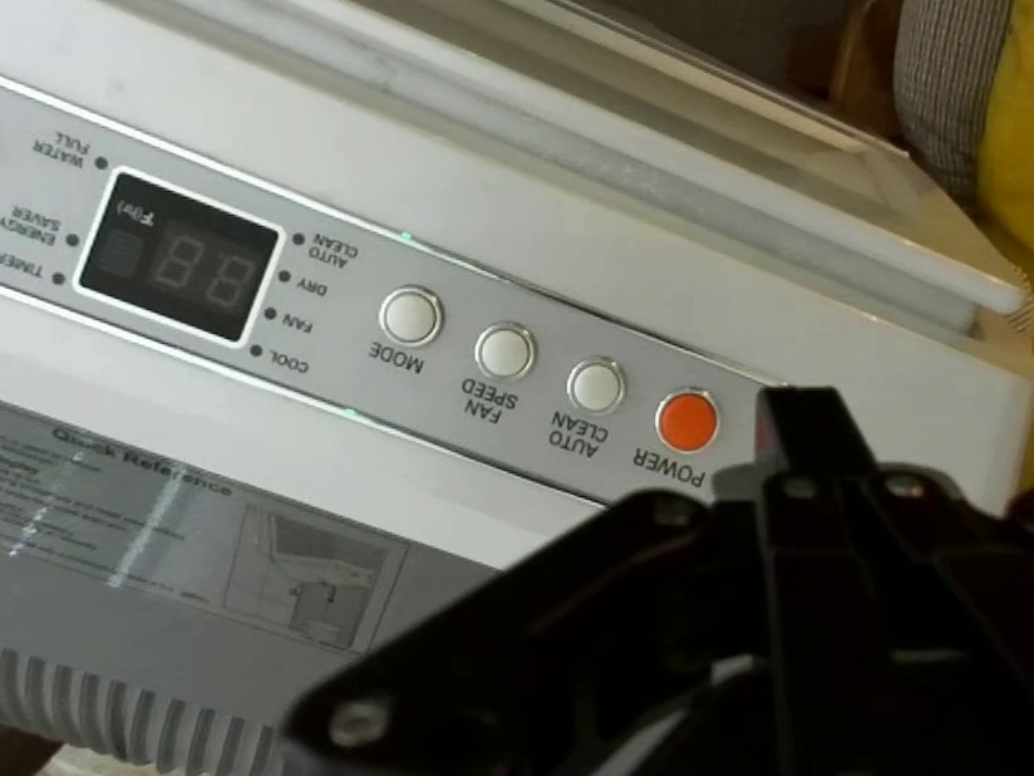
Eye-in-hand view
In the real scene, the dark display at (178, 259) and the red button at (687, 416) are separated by 13.7 centimetres, point to point.
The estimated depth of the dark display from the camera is 23.2 centimetres.
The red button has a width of 1.7 centimetres.
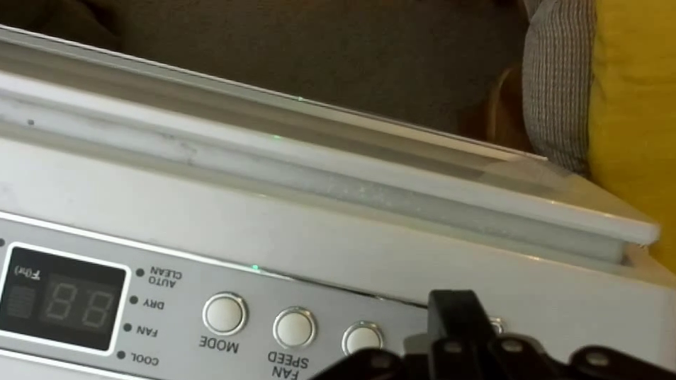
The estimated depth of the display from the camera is 18.8 centimetres.
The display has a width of 4.1 centimetres.
